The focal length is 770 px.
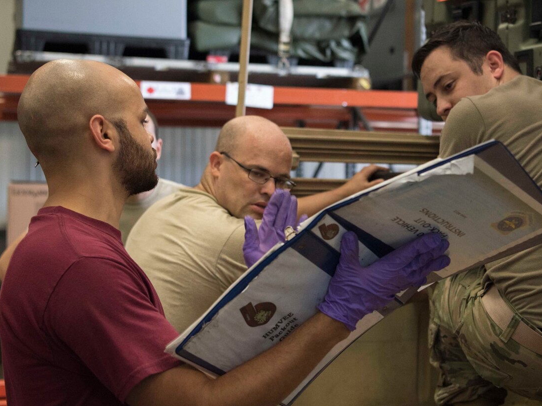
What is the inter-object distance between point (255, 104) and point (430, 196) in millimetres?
3702

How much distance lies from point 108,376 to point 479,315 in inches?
50.6

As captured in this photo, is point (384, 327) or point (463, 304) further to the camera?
point (384, 327)

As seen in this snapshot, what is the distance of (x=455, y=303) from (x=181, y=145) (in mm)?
5780

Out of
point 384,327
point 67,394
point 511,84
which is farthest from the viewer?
point 384,327

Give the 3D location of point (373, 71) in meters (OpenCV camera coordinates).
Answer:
(0.89, -1.14, 6.58)

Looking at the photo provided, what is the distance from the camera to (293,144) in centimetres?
287

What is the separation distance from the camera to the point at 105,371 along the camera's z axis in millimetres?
1343

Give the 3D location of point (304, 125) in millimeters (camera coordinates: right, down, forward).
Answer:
(292, -671, 6643)

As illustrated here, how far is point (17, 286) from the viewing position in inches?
56.4

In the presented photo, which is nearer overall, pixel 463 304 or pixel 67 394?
pixel 67 394

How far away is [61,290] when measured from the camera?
53.6 inches

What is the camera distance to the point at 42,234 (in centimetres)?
146

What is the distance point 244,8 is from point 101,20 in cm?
174

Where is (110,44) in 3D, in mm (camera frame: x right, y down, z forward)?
(-987, -979, 4816)

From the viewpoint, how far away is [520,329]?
2131mm

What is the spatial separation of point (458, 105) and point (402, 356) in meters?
1.08

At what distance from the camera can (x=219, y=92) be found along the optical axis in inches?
197

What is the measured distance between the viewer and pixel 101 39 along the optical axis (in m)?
4.77

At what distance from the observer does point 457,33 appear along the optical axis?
255 cm

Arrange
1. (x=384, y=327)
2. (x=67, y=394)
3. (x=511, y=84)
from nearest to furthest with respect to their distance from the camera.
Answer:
(x=67, y=394), (x=511, y=84), (x=384, y=327)

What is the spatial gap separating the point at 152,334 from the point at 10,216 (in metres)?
4.10

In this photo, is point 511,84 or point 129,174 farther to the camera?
point 511,84
